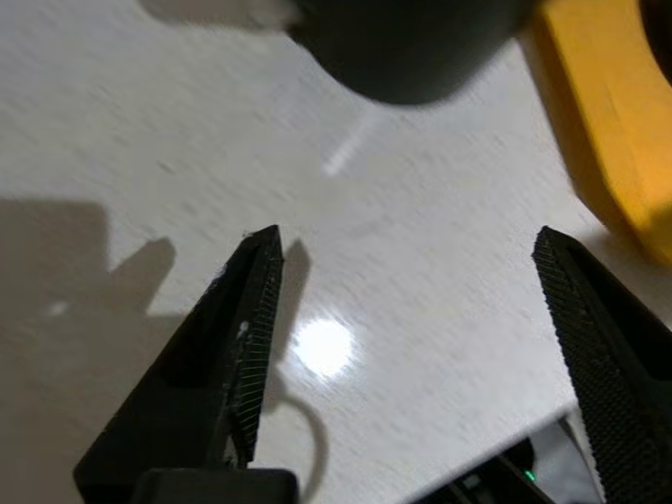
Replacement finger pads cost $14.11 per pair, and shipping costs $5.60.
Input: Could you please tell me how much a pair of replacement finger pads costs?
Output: A pair of replacement finger pads costs $14.11.
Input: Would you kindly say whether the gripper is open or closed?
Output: The gripper is open.
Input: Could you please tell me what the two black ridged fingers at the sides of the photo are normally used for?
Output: Gripping and holding objects
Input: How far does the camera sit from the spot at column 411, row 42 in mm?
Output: About 227 millimetres.
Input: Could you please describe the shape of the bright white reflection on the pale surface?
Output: Roughly round
